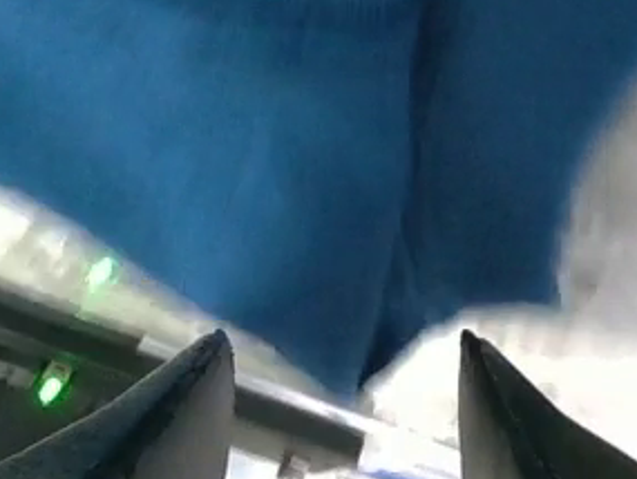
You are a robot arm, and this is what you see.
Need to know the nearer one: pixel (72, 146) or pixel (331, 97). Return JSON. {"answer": "pixel (331, 97)"}
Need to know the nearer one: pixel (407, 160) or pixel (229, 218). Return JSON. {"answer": "pixel (407, 160)"}
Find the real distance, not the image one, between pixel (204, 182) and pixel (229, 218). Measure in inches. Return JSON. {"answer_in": 0.3}
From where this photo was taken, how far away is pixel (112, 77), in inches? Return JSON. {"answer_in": 4.4}
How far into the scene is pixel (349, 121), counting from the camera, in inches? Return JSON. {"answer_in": 4.0}
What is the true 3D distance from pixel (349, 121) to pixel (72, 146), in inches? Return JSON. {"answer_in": 1.8}
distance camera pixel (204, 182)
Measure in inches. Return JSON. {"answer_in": 4.8}
